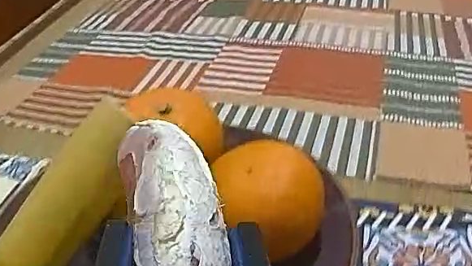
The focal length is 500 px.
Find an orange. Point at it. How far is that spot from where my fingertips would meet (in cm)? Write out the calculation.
Where the fingertips would meet: pixel (179, 256), depth ≈ 12.9 cm
Orange: pixel (270, 185), depth ≈ 22.4 cm
Ahead = object depth - fingertip depth = 22.4 - 12.9 = 9.5 cm
Right of the fingertips ≈ 4.2 cm
Down from the fingertips ≈ -0.6 cm
Total distance = sqrt(ahead^2 + right^2 + down^2) = sqrt(9.5^2 + 4.2^2 + (-0.6)^2) = 10.4 cm
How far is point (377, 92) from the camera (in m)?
0.725
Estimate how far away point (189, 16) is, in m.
1.058
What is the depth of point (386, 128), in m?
0.647
